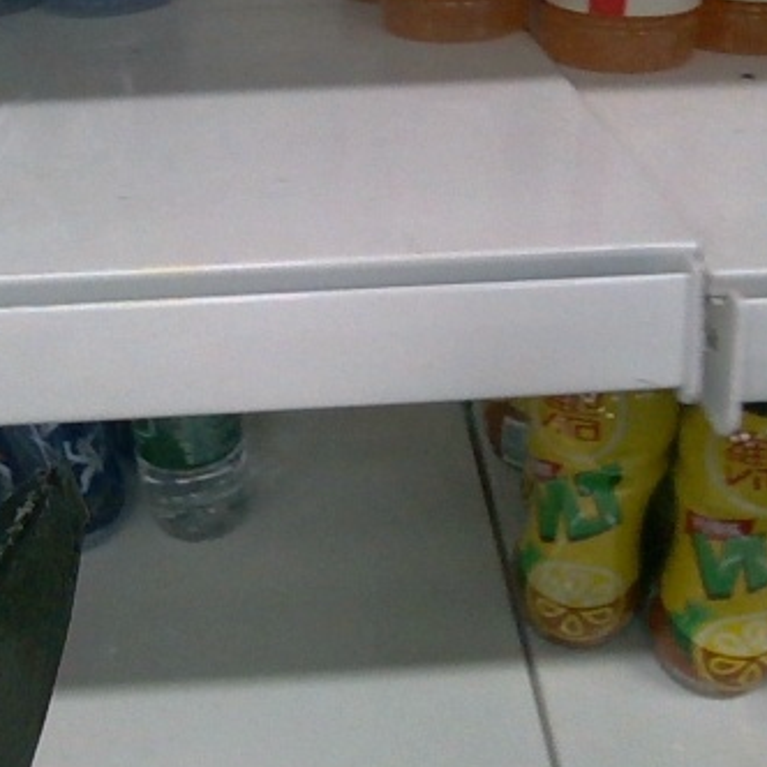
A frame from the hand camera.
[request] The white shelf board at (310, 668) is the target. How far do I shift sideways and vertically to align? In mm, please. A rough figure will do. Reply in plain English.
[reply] To aim the arm at the white shelf board at (310, 668), jog it 39 millimetres left and 339 millimetres down.
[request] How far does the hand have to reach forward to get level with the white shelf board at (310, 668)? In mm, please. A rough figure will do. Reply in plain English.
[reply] The remaining forward travel before the fingers are even with the white shelf board at (310, 668) is 238 millimetres.
